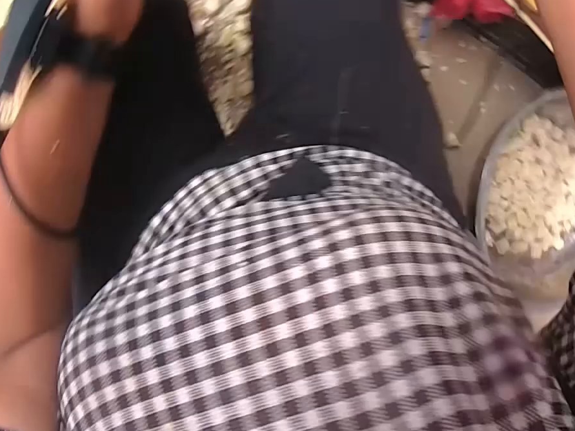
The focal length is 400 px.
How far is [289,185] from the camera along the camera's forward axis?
28.6 cm

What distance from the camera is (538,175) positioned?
817 mm

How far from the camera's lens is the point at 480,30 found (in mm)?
789

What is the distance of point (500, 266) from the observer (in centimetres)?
94.2

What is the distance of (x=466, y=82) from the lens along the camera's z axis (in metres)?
0.81

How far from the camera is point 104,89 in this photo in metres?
0.25

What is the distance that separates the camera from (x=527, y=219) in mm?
873

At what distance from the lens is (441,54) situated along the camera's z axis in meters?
0.78
